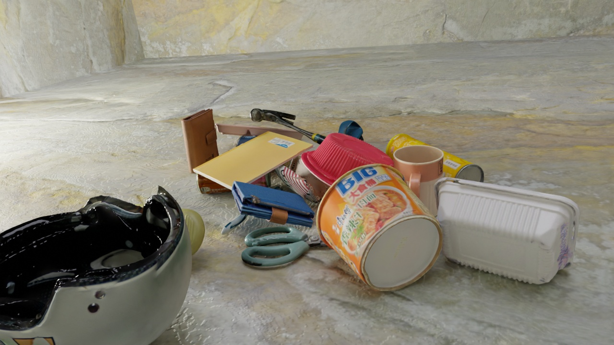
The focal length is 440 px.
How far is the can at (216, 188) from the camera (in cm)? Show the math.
Edge pixels: (197, 184), (270, 183)
True size across the line of sight ≈ 15.2 cm
Apparent size = √((270 - 197)² + (184 - 183)²) = 73 px
Depth = focal length · true size / apparent size = 440 · 15.2 / 73 = 91.6 cm
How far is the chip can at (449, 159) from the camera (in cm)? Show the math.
Edge pixels: (388, 143), (483, 174)
True size across the line of sight ≈ 19.8 cm
Apparent size = √((483 - 388)² + (174 - 143)²) = 100 px
Depth = focal length · true size / apparent size = 440 · 19.8 / 100 = 87.1 cm
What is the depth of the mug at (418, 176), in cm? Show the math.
Edge pixels: (432, 146), (432, 215)
True size across the line of sight ≈ 11.6 cm
Apparent size = 215 - 146 = 69 px
Depth = focal length · true size / apparent size = 440 · 11.6 / 69 = 74.0 cm
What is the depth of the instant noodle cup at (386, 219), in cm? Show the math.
Edge pixels: (335, 181), (427, 272)
True size across the line of sight ≈ 17.4 cm
Apparent size = √((427 - 335)² + (272 - 181)²) = 129 px
Depth = focal length · true size / apparent size = 440 · 17.4 / 129 = 59.3 cm
